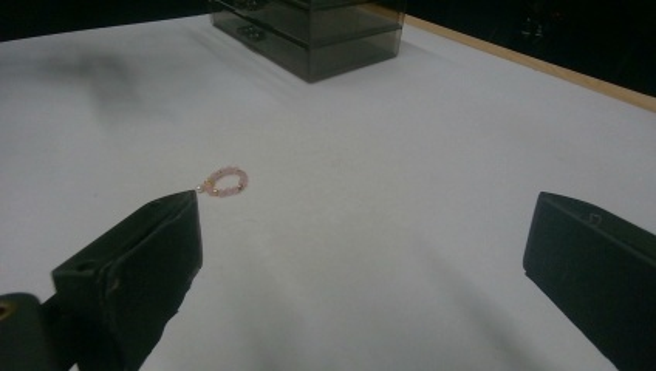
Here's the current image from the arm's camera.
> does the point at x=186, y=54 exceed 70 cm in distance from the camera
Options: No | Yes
No
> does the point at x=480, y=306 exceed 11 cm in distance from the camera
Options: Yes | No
Yes
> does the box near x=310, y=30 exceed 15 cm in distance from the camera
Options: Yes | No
Yes
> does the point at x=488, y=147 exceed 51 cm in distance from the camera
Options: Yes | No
No
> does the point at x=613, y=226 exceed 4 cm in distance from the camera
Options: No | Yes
Yes
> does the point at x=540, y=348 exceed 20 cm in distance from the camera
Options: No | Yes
No
